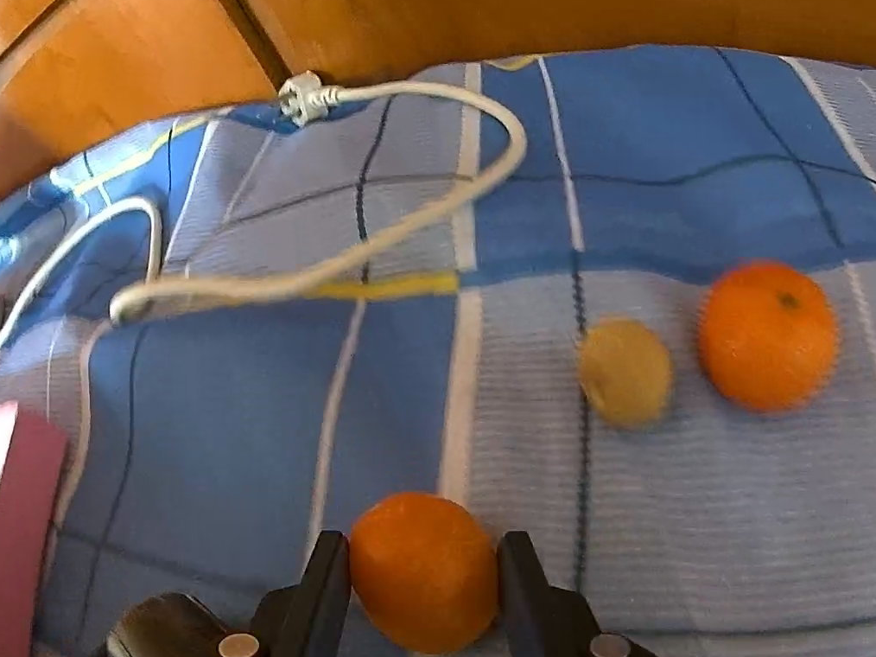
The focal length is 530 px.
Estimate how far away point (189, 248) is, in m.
0.240
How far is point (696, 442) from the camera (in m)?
0.125
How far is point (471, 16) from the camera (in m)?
0.231
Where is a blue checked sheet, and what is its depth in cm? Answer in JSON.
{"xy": [737, 545], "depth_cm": 11.0}
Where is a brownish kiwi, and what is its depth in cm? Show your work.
Pixel: (626, 373)
Endpoints: (625, 318), (625, 430)
Apparent size = 430 - 318 = 112 px
Real size ≈ 2.8 cm
Depth = focal length * real size / apparent size = 530 * 2.8 / 112 = 13.2 cm
